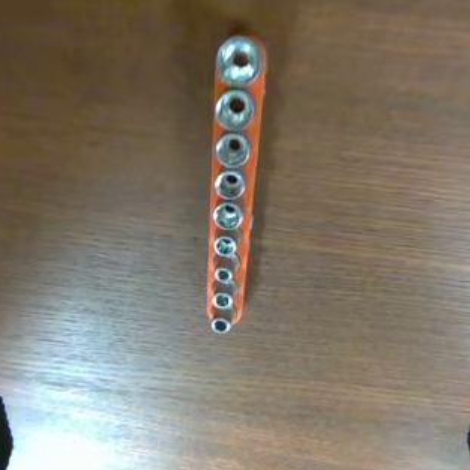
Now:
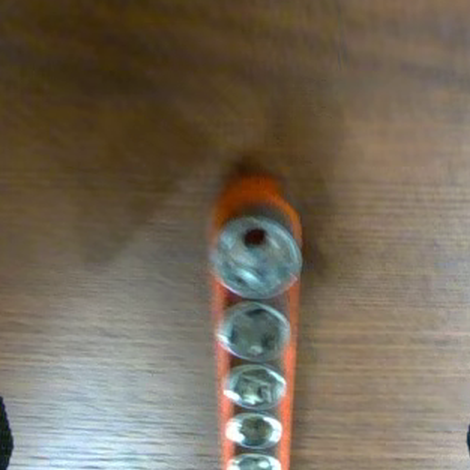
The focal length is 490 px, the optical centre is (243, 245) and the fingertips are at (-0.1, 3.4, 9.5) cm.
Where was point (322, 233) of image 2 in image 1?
[281, 76]
